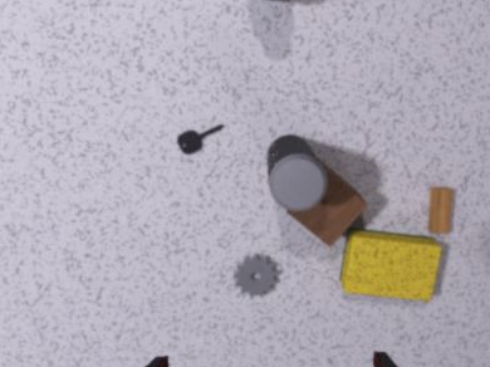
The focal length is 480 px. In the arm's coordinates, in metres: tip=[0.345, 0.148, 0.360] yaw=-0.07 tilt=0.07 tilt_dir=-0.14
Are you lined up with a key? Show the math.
Key: at (194, 140)
Where the gripper would land: (262, 152)
Error right in the picture ~ -0.077 m
Error up in the picture ~ 0.017 m
Picture right, in the arm's axes = (cos(yaw), sin(yaw)) = (cos(-0.07), sin(-0.07)) = (0.998, -0.070)
Picture up, in the arm's axes = (-sin(yaw), cos(yaw)) = (0.070, 0.998)
Move = error right * picture right + error up * picture up = -0.077 * (0.998, -0.070) + 0.017 * (0.070, 0.998) = (-0.076, 0.022) m
Target = tip + move = (0.345, 0.148) + (-0.076, 0.022) = (0.269, 0.170) m
Length of the move = sqrt((-0.076)**2 + 0.022**2) = 0.079 m
Lined up (within 0.02 m)? 0.079 >= 0.02, so no
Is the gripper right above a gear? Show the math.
Gear: at (251, 268)
Where the gripper would land: (262, 152)
Error right in the picture ~ -0.017 m
Error up in the picture ~ -0.138 m
Picture right, in the arm's axes = (cos(yaw), sin(yaw)) = (cos(-0.07), sin(-0.07)) = (0.998, -0.070)
Picture up, in the arm's axes = (-sin(yaw), cos(yaw)) = (0.070, 0.998)
Move = error right * picture right + error up * picture up = -0.017 * (0.998, -0.070) + (-0.138) * (0.070, 0.998) = (-0.027, -0.137) m
Target = tip + move = (0.345, 0.148) + (-0.027, -0.137) = (0.318, 0.011) m
Length of the move = sqrt((-0.027)**2 + (-0.137)**2) = 0.140 m
Lined up (within 0.02 m)? 0.140 >= 0.02, so no
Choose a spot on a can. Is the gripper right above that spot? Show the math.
Can: at (295, 174)
Where the gripper would land: (262, 152)
Error right in the picture ~ 0.029 m
Error up in the picture ~ 0.003 m
Picture right, in the arm's axes = (cos(yaw), sin(yaw)) = (cos(-0.07), sin(-0.07)) = (0.998, -0.070)
Picture up, in the arm's axes = (-sin(yaw), cos(yaw)) = (0.070, 0.998)
Move = error right * picture right + error up * picture up = 0.029 * (0.998, -0.070) + 0.003 * (0.070, 0.998) = (0.029, 0.001) m
Target = tip + move = (0.345, 0.148) + (0.029, 0.001) = (0.374, 0.149) m
Length of the move = sqrt(0.029**2 + 0.001**2) = 0.029 m
Lined up (within 0.02 m)? 0.029 >= 0.02, so no
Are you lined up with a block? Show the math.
Block: at (332, 209)
Where the gripper would land: (262, 152)
Error right in the picture ~ 0.072 m
Error up in the picture ~ -0.053 m
Picture right, in the arm's axes = (cos(yaw), sin(yaw)) = (cos(-0.07), sin(-0.07)) = (0.998, -0.070)
Picture up, in the arm's axes = (-sin(yaw), cos(yaw)) = (0.070, 0.998)
Move = error right * picture right + error up * picture up = 0.072 * (0.998, -0.070) + (-0.053) * (0.070, 0.998) = (0.068, -0.058) m
Target = tip + move = (0.345, 0.148) + (0.068, -0.058) = (0.413, 0.090) m
Length of the move = sqrt(0.068**2 + (-0.058)**2) = 0.089 m
Lined up (within 0.02 m)? 0.089 >= 0.02, so no
